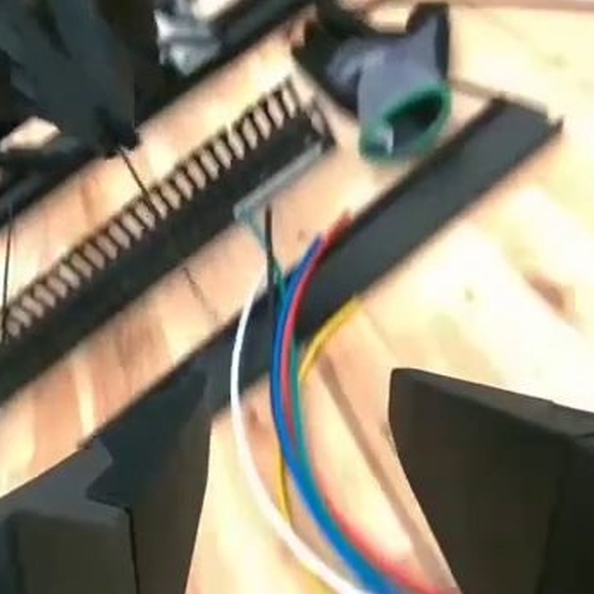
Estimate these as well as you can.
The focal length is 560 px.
In gripper-forward terms, how far away is the black strip @ (513, 128) from the tips (meters)? Just the number. Answer: 0.298
Estimate the sideways and vertical offset of the black strip @ (513, 128) from the gripper's line of sight. (in meters) Answer: right by 0.171 / up by 0.029
